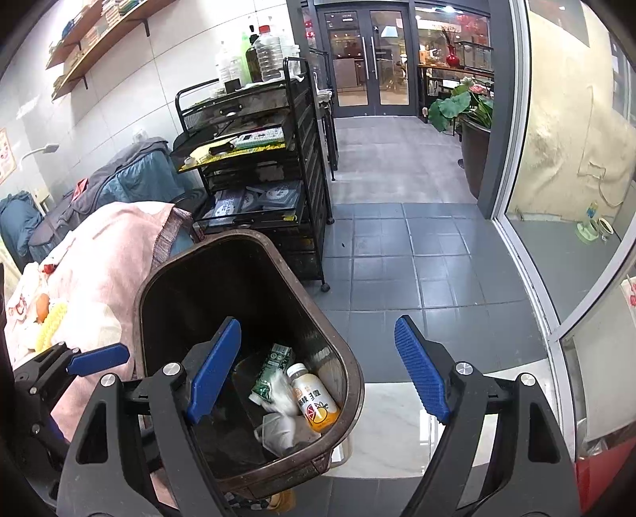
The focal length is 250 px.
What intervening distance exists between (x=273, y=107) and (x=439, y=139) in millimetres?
2781

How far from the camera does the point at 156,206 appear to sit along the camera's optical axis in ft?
1.345

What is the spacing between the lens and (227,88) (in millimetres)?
533

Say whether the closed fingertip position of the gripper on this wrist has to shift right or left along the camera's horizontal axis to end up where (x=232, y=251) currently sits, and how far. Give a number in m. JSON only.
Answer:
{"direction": "left", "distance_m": 0.126}

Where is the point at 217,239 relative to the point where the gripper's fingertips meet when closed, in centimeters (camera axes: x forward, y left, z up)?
(19.5, 14.4, 6.2)

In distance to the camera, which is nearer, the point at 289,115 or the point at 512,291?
the point at 289,115

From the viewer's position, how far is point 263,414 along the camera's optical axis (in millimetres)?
411

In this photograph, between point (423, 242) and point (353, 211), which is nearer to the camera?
point (423, 242)

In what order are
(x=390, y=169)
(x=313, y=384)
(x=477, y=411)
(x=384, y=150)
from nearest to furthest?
(x=477, y=411) → (x=313, y=384) → (x=390, y=169) → (x=384, y=150)

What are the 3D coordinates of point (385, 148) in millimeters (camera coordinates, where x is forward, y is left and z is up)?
(2400, -718, 1174)

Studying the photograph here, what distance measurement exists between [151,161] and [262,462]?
1.202 meters

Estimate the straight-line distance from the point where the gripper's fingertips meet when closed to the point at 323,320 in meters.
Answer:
0.092

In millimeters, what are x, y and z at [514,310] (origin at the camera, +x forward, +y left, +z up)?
(782, -837, -227)

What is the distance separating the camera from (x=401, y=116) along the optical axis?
136.52 inches

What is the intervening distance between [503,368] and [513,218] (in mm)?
857

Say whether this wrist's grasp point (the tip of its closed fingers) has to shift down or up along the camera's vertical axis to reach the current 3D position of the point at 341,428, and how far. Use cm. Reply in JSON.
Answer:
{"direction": "down", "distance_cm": 8.9}

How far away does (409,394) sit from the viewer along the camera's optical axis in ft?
1.824

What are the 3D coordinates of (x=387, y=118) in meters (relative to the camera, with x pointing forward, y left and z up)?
(3.376, -1.106, 2.240)

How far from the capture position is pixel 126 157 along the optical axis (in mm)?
804

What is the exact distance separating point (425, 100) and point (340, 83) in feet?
4.596

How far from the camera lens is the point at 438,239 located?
1.174 meters

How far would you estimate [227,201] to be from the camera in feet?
2.497

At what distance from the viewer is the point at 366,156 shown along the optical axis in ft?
7.511

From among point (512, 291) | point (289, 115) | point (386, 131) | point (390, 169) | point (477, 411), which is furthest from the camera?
point (386, 131)

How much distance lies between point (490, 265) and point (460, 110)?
105.3 centimetres

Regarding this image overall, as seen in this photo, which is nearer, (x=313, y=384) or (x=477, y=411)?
(x=477, y=411)

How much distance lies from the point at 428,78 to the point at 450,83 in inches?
22.54
